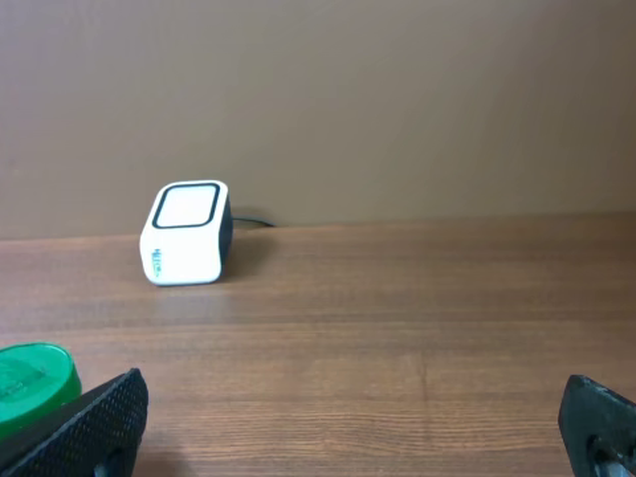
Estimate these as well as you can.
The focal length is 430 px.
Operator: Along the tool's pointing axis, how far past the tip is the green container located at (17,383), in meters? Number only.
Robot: 0.117
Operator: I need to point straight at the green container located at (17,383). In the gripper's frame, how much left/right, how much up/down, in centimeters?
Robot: left by 19.6, down by 10.9
